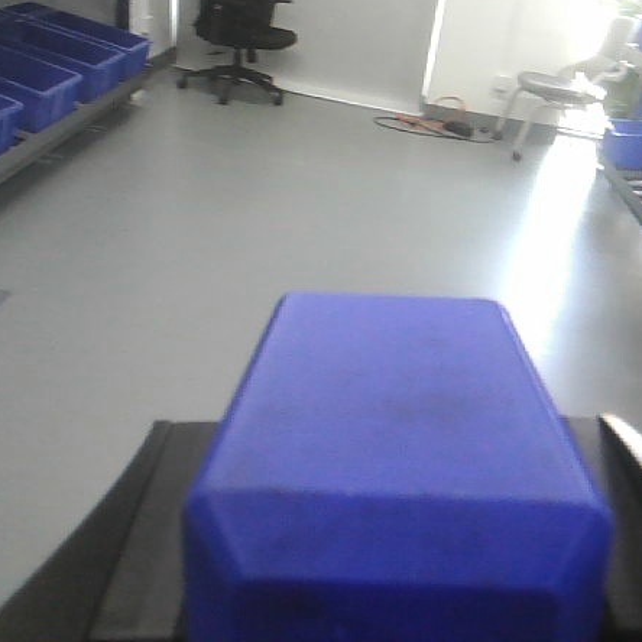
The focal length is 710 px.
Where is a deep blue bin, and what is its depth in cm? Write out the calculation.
Position in the image: (392, 489)
Endpoints: (200, 467), (584, 467)
Span in the image = 584 - 200 = 384 px
True span ~ 4.0 cm
Distance from the camera = focal length * true span / span in the image = 710 * 4.0 / 384 = 7.4 cm
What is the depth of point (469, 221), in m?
3.051
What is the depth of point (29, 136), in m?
2.390
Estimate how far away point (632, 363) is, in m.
2.181
